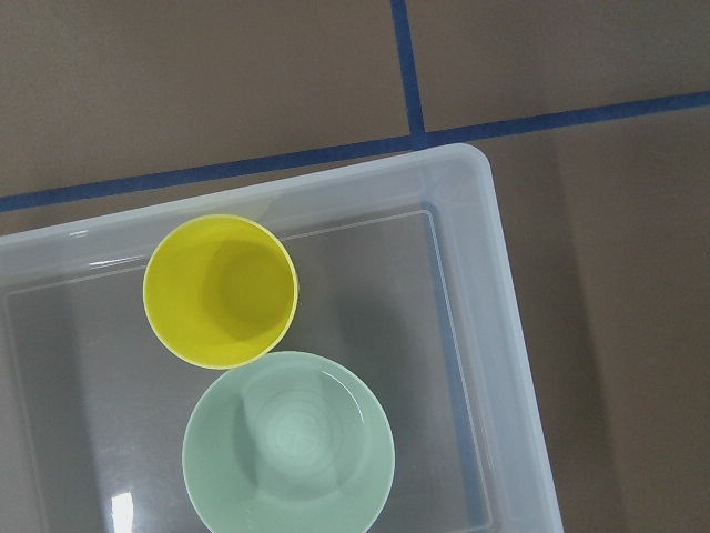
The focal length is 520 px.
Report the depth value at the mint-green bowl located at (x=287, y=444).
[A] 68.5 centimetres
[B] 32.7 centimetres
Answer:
[B]
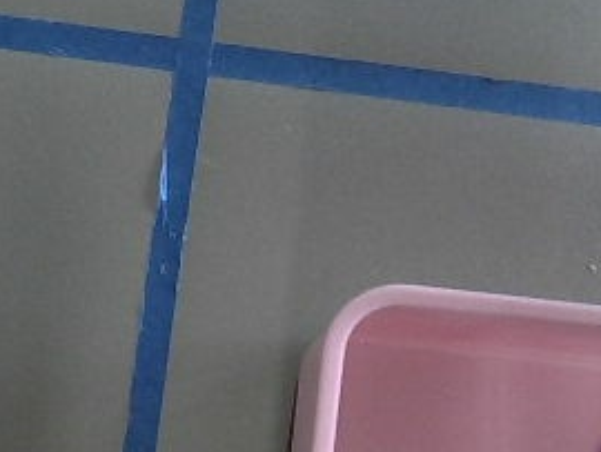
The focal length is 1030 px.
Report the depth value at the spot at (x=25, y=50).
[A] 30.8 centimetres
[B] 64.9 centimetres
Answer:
[A]
